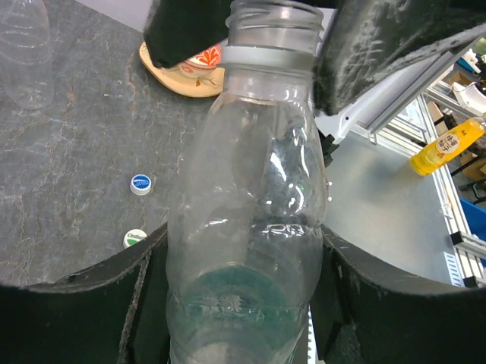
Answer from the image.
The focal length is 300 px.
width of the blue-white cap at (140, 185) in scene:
3.1 centimeters
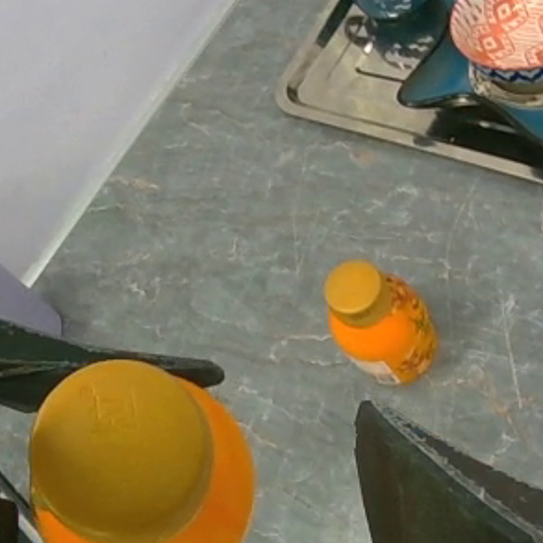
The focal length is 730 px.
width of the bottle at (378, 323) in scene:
6.2 centimeters
